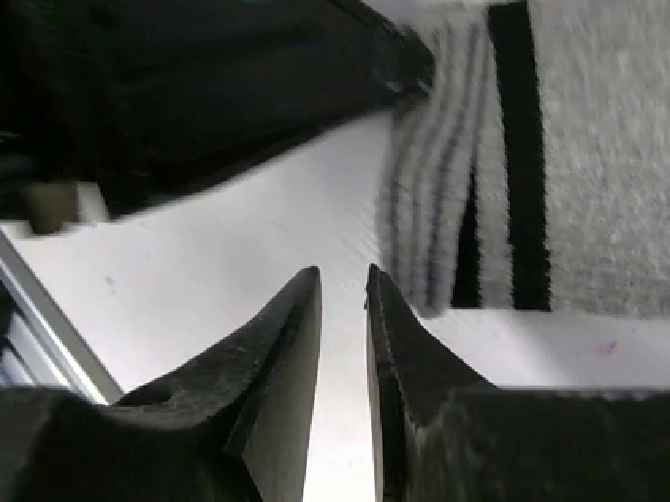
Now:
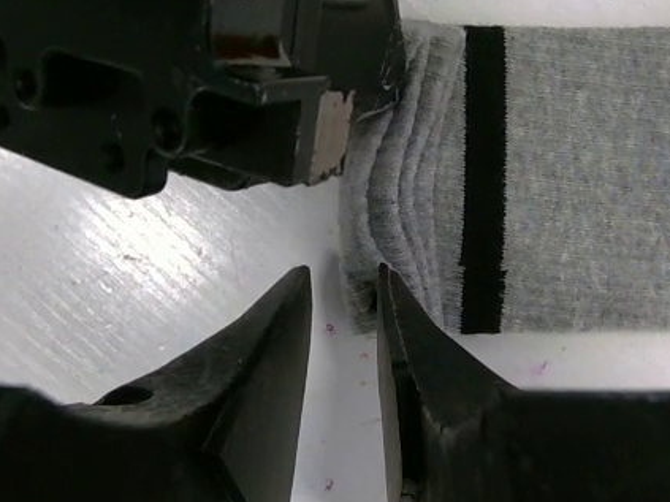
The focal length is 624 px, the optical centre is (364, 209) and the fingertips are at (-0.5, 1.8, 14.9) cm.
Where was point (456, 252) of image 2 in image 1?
[504, 231]
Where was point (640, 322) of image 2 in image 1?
out of view
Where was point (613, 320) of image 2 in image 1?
out of view
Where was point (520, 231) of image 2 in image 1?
[563, 211]
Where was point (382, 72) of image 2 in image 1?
[379, 75]
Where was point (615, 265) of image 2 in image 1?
out of view
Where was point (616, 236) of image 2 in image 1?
out of view
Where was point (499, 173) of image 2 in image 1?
[538, 150]
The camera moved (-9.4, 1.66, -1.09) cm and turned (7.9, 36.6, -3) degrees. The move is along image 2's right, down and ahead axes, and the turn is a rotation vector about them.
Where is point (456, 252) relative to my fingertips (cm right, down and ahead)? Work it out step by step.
Match in image 1: (504, 231)
Lens distortion: small
With the camera's turn undone = (504, 231) rotated by (-7.9, -36.6, 3) degrees = (81, 322)
Shift in x = 81 - 456 = -375 px
Pixels from centre = 81 - 364 = -283 px
Depth = (focal length * move right - pixels from centre * move ahead) / shift = (624 * (-9.4) - (-283) * (-1.09)) / (-375) = (-5865.6 - 308.47) / (-375) = -6174.07 / (-375) = 16.5 cm
Right of the camera = (x - centre x) * depth / focal length = (456 - 364) * 16.5 / 624 = 2.4 cm
Down from the camera = (y - centre y) * depth / focal length = (252 - 209) * 16.5 / 624 = 1.1 cm
Offset = (right, down, depth) - fingertips = (2.4, 1.1, 16.5) - (-0.5, 1.8, 14.9) = (2.9, -0.7, 1.6) cm
Between the fingers? no
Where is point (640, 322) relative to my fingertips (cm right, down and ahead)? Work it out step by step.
Match in image 1: out of view, so can't triangulate
Depth by eye ~ 16.6 cm
Right of the camera = (x - centre x) * depth / focal length = (640 - 364) * 16.6 / 624 = 7.3 cm
Down from the camera = (y - centre y) * depth / focal length = (322 - 209) * 16.6 / 624 = 3.0 cm
Offset = (right, down, depth) - fingertips = (7.3, 3.0, 16.6) - (-0.5, 1.8, 14.9) = (7.8, 1.2, 1.7) cm
Between the fingers? no
